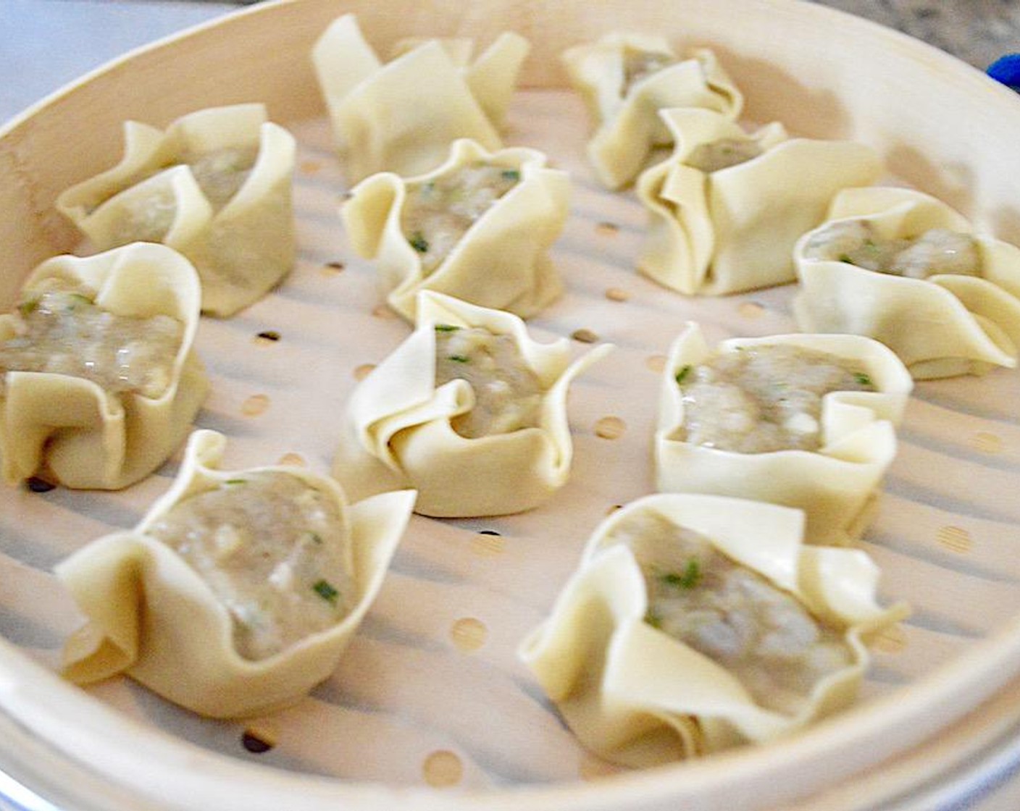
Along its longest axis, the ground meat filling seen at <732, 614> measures 1.5 inches.
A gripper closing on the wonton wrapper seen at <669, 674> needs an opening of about 2.1 inches.
